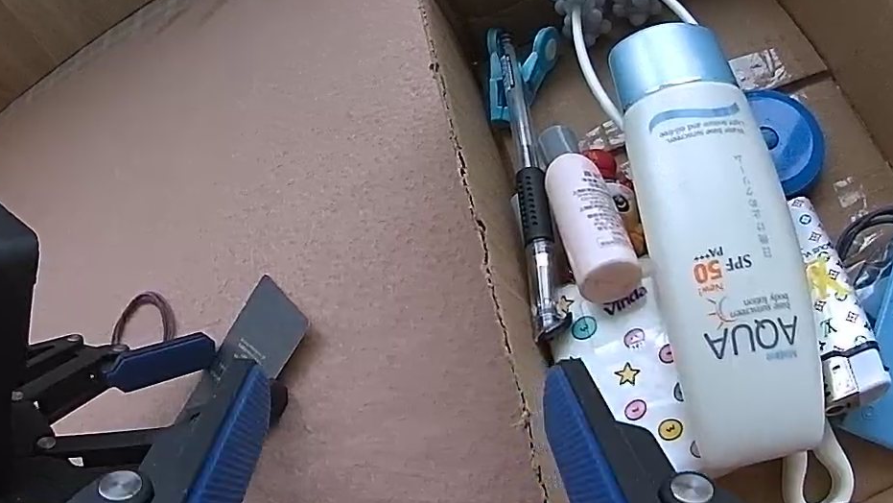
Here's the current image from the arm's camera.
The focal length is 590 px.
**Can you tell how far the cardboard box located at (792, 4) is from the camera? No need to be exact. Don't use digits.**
Twenty-one centimetres

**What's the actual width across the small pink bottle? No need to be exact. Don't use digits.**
Two centimetres

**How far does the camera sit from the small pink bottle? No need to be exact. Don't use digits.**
Sixteen centimetres

